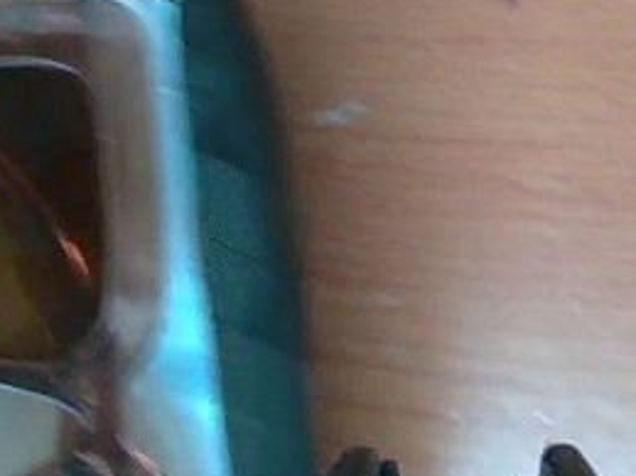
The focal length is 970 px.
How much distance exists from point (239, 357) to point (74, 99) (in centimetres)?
5.4

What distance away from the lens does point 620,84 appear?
157mm

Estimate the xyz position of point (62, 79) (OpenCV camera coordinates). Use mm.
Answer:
(-42, -27, 165)

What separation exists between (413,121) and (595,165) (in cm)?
3.3

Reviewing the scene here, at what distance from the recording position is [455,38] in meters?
0.16

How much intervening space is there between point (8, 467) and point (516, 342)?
9.2cm

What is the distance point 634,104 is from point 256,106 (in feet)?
0.21

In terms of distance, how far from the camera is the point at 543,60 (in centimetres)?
16.0

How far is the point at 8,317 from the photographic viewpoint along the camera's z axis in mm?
174

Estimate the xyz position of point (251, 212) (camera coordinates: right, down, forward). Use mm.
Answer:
(-9, -4, 139)

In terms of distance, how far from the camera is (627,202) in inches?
6.38

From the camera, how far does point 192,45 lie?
0.13m

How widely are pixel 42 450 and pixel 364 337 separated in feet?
0.20

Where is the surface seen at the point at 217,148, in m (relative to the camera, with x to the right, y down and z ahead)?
(-0.014, -0.013, 0.137)

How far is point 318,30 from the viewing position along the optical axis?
17.2 cm

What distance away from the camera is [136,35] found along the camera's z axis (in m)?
0.15

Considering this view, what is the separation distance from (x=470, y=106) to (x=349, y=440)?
7.2cm

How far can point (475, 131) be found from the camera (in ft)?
0.55
